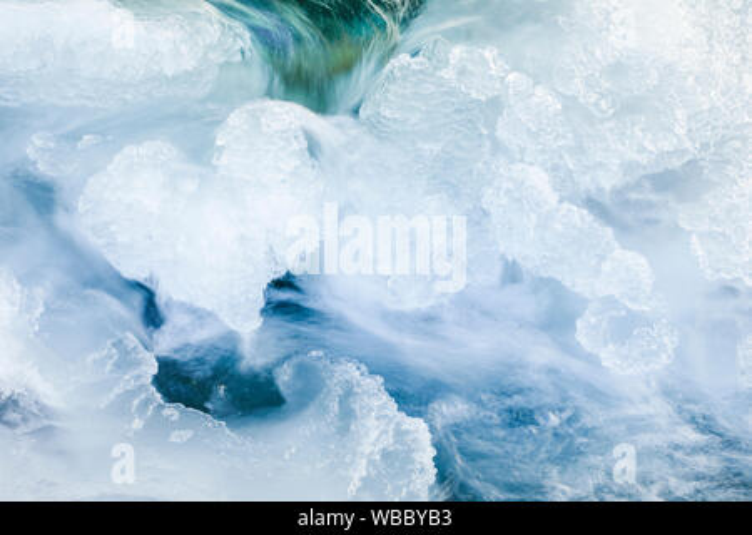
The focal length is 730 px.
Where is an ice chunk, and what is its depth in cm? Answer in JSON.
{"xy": [209, 211], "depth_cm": 122.1}
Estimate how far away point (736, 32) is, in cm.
124.2
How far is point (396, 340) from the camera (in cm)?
132.3
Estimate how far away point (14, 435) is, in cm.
128.2
